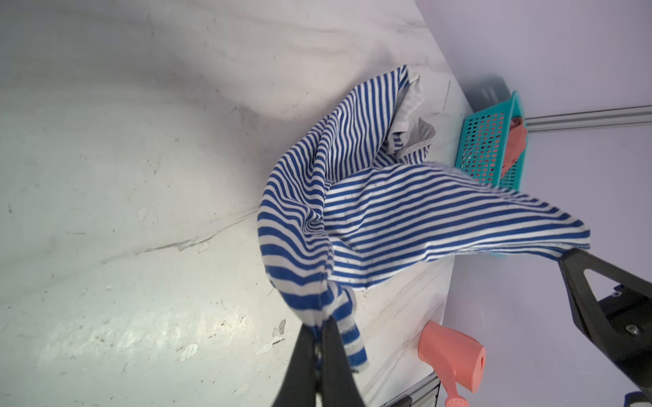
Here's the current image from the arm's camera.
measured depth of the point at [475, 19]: 43.3 centimetres
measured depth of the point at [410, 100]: 32.2 centimetres
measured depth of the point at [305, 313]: 9.1 centimetres
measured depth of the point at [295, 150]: 23.8 centimetres
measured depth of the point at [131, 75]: 16.9 centimetres
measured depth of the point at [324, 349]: 7.5 centimetres
